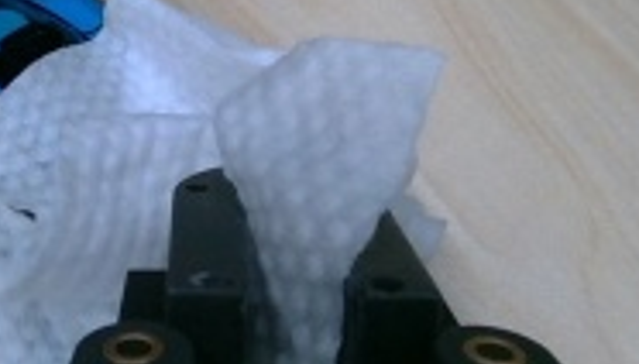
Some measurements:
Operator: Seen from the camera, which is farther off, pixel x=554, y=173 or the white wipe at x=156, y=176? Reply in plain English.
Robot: Looks like pixel x=554, y=173.
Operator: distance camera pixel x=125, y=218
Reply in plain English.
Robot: Its depth is about 9.7 cm.
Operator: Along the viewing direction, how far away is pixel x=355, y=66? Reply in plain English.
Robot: The camera is 8.7 cm from pixel x=355, y=66.
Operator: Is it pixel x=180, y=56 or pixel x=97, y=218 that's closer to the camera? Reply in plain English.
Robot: That would be pixel x=97, y=218.
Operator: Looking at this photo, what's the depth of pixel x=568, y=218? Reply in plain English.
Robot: Depth: 16.7 cm.
